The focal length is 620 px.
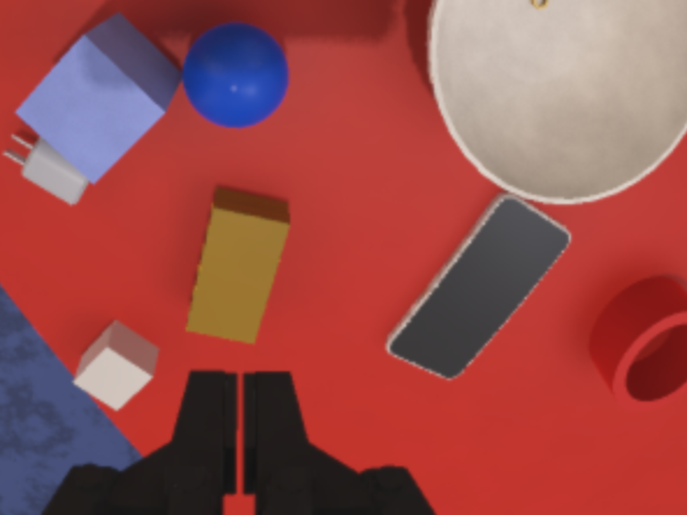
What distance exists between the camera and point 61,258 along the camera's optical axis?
0.386 metres

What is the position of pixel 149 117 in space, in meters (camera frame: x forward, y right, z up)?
(0.271, -0.089, 0.065)

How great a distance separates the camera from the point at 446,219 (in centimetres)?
40.6

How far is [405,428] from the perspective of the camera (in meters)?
0.501

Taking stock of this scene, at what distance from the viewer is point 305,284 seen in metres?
0.418

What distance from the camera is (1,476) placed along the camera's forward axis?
142.6cm

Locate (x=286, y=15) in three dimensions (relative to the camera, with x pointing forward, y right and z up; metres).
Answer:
(0.327, -0.029, 0.135)

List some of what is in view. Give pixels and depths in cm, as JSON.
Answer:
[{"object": "plug", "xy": [49, 170], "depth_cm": 32.6}, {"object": "ball", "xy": [235, 75], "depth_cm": 28.7}, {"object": "block", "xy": [103, 96], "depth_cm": 26.3}]

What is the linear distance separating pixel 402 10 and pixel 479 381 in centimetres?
29.1

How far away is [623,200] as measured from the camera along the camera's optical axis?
0.416 m

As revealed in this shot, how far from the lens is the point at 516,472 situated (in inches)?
21.73

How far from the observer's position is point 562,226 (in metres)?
0.414
